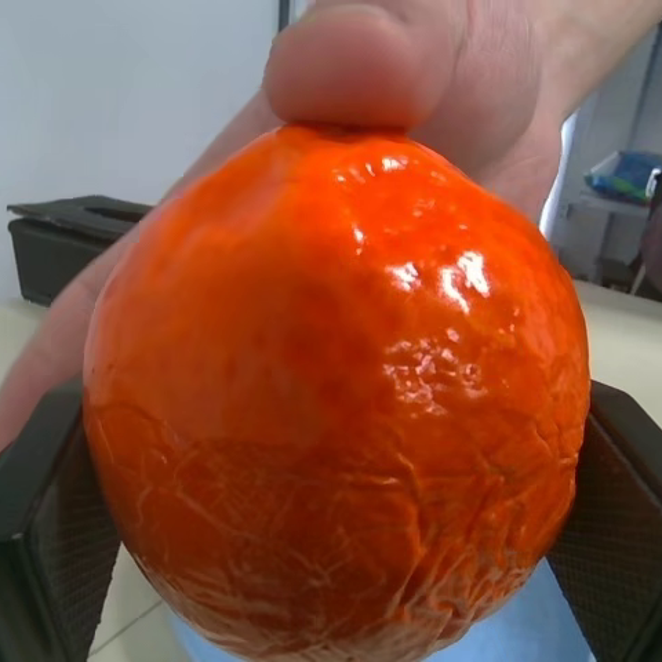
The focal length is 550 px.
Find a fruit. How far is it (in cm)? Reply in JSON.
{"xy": [337, 382], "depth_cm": 5.5}
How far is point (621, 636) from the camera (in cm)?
6.5
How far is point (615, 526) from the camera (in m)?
0.067
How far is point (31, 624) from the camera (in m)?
0.060
